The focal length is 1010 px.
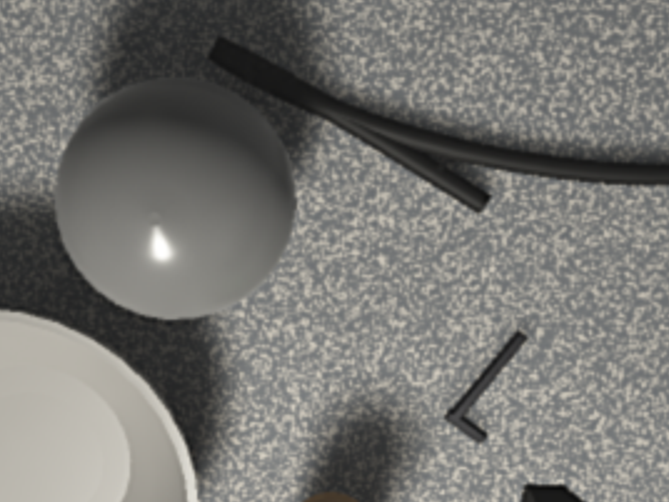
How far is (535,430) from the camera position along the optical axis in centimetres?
32.7

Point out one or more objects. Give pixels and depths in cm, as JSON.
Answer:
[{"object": "ball", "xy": [175, 198], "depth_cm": 24.8}, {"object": "bowl", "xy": [3, 490], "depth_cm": 33.0}, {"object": "hex key", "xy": [480, 388], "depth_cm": 32.1}]

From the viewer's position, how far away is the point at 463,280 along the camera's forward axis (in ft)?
1.044

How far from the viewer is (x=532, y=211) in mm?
314

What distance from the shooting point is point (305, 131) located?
0.310 metres

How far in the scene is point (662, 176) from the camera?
0.304 meters

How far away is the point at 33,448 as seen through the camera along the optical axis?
327 millimetres

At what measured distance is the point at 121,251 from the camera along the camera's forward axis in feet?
0.827

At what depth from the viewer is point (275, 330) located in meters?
0.322
